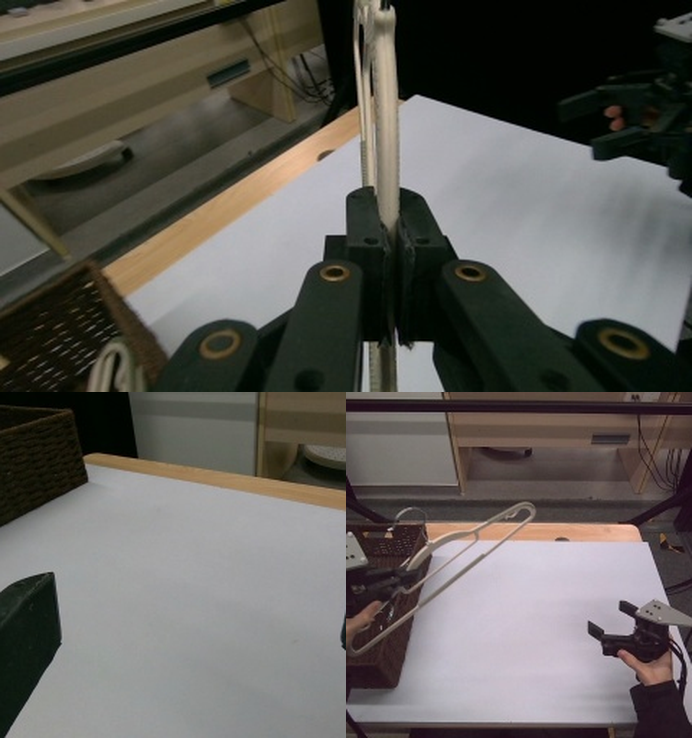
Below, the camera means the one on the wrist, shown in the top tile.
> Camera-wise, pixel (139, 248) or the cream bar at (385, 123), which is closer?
cream bar at (385, 123)
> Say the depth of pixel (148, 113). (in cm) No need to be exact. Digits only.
138
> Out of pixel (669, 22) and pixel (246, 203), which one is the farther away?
pixel (246, 203)
